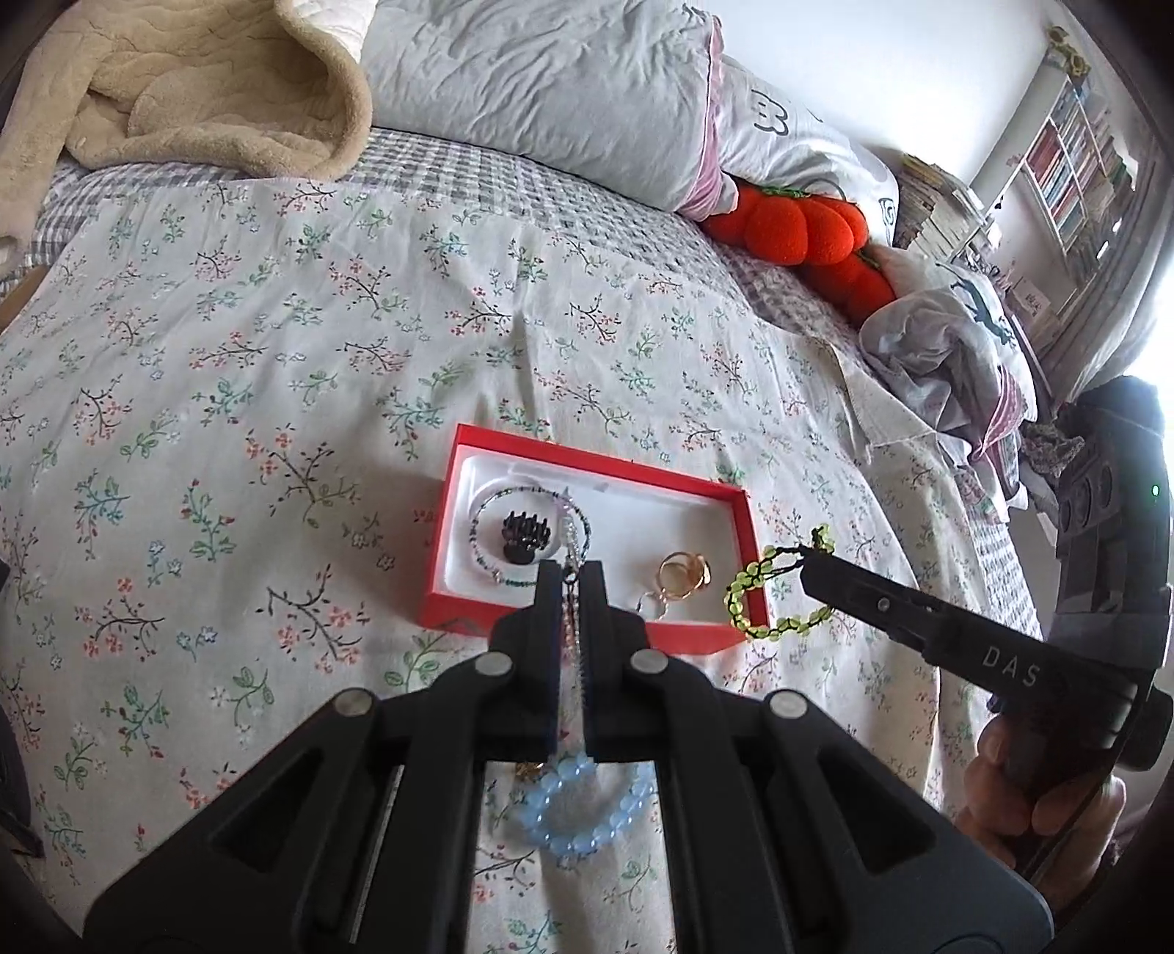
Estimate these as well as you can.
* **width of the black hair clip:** 2.2 cm
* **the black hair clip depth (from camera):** 21.1 cm
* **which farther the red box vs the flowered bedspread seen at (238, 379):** the flowered bedspread
